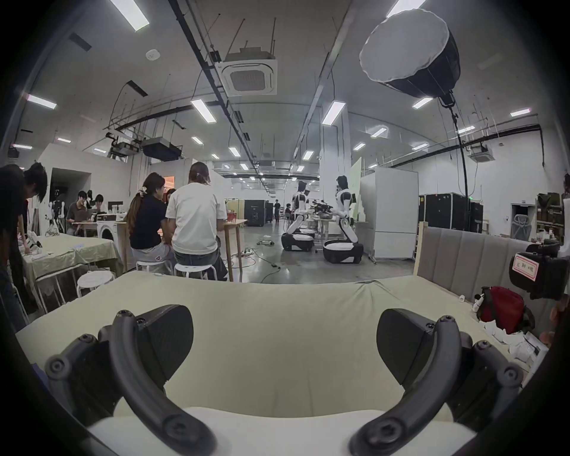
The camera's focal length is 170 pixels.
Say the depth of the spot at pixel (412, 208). 2632 millimetres.
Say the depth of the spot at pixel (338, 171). 5546 millimetres.
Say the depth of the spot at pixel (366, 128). 5722 millimetres.
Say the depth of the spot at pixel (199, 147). 6474 millimetres.
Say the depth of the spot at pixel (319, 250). 3615 millimetres.
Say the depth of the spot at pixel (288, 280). 2065 millimetres.
